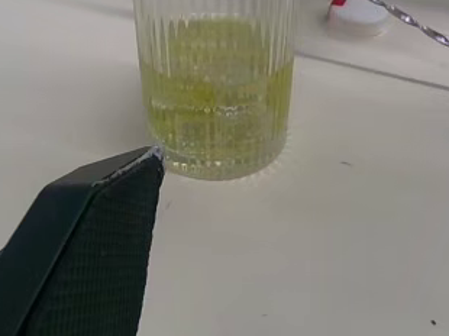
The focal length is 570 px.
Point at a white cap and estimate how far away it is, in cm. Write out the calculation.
Location: (354, 15)
Opposite edges: (329, 7), (385, 23)
Apparent span = sqrt((385 - 329)**2 + (23 - 7)**2) = 58 px
True span ~ 3.9 cm
Distance from the camera = focal length * true span / apparent span = 570 * 3.9 / 58 = 38.3 cm
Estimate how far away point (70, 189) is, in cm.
7.6
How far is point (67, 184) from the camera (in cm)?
7.7
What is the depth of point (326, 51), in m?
0.360
